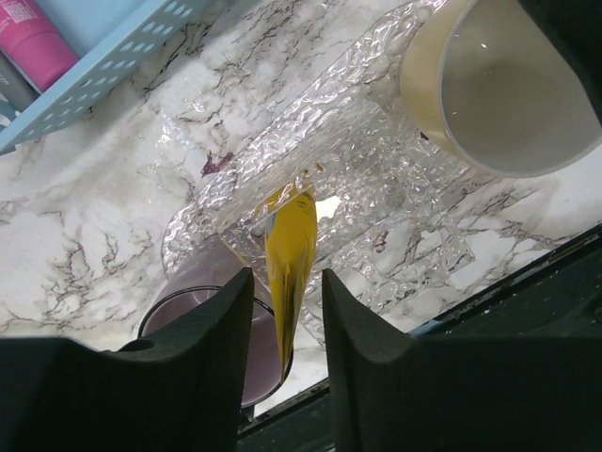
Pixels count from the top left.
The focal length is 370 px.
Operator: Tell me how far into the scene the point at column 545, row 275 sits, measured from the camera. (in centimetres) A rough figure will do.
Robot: Estimated at 30 centimetres.
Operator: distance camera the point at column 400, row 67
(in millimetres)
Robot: Estimated at 236 millimetres.
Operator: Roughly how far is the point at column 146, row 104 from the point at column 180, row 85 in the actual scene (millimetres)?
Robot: They're about 27 millimetres apart.
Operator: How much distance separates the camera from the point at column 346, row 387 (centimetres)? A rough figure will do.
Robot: It's roughly 8 centimetres from the lens.
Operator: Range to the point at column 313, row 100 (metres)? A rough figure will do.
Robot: Around 0.24 metres.
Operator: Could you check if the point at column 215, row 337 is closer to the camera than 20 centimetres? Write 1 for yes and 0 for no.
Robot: 1
